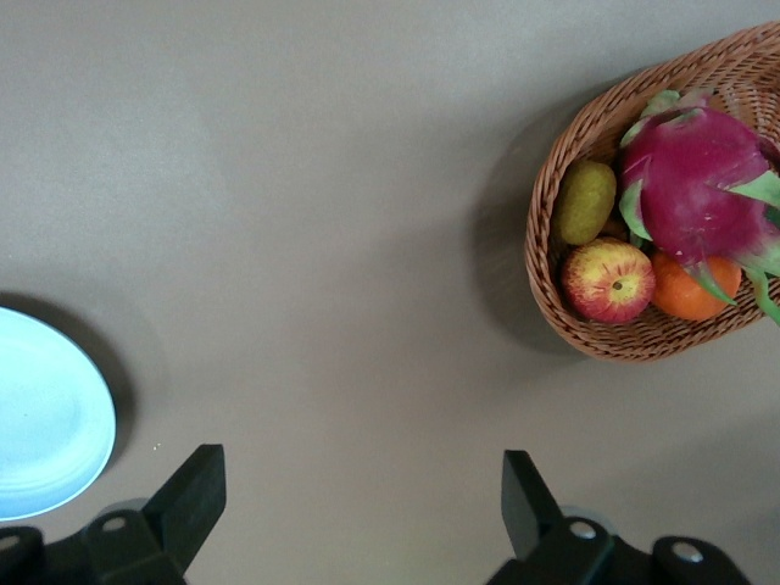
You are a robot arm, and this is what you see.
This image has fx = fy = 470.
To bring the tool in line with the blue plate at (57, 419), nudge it left.
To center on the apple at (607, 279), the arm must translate right.
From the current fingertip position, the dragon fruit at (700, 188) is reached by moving 22.9 cm right, 12.5 cm up and 18.2 cm forward.
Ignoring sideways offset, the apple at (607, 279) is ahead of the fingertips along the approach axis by 21.7 cm.
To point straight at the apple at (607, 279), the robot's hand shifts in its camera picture up.
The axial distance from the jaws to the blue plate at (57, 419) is 23.9 cm.
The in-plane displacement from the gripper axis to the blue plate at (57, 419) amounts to 28.3 cm left and 6.5 cm down.
